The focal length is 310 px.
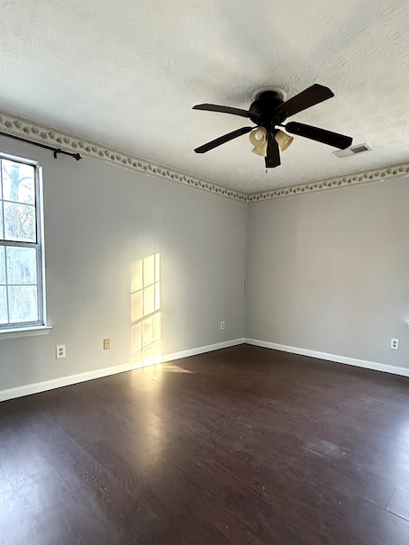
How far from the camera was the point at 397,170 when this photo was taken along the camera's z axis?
141 inches

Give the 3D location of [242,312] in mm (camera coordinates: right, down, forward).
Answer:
(679, 707, 5214)

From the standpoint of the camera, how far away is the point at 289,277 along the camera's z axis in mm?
4613

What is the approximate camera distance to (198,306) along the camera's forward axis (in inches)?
178

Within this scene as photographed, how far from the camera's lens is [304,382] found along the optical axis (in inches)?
128

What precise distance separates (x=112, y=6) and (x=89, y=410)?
2733mm

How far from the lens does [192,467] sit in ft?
5.93

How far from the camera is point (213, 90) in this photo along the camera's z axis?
2372 mm

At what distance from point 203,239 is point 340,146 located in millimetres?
2588

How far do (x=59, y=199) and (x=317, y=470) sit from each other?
326 centimetres

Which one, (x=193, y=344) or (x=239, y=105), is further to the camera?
(x=193, y=344)

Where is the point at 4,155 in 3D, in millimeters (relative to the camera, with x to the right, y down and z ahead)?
(-1753, -1009, 3046)

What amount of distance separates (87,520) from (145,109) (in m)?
2.83

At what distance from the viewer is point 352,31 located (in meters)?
1.74

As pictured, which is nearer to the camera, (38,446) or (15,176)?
(38,446)

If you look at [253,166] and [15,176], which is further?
[253,166]

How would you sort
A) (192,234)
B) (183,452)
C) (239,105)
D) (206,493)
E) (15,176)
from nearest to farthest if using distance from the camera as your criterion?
1. (206,493)
2. (183,452)
3. (239,105)
4. (15,176)
5. (192,234)

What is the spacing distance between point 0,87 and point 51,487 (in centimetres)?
277

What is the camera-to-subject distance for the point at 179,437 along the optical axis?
2168 millimetres

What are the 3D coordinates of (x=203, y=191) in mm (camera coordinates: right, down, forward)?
(9, -1128, 4582)

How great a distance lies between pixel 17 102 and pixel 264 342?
4.13m

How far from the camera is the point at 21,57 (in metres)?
2.20

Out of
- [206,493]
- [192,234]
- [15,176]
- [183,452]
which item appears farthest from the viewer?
[192,234]
